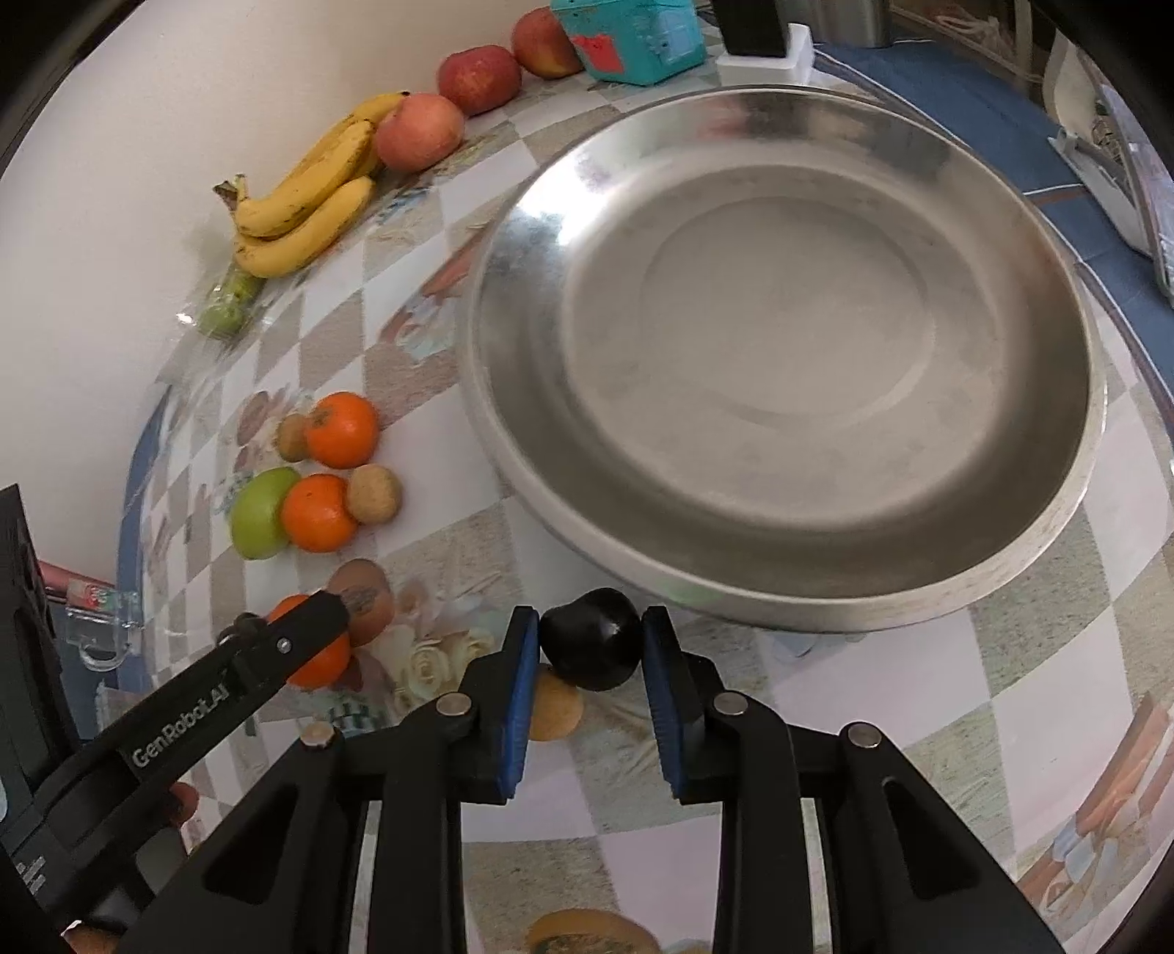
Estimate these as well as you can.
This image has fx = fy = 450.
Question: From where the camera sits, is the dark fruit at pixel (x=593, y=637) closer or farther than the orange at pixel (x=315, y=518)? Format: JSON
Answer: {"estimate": "closer"}

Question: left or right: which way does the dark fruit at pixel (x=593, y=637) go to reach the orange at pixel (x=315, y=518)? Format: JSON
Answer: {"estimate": "left"}

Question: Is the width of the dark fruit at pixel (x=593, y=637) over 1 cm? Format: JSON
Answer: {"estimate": true}

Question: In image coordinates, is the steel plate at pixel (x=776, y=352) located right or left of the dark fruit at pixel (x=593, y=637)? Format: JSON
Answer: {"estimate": "right"}

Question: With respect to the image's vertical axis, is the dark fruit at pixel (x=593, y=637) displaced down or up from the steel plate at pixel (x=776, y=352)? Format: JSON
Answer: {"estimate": "down"}

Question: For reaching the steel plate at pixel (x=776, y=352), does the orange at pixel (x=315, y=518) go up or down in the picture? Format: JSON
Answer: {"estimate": "up"}

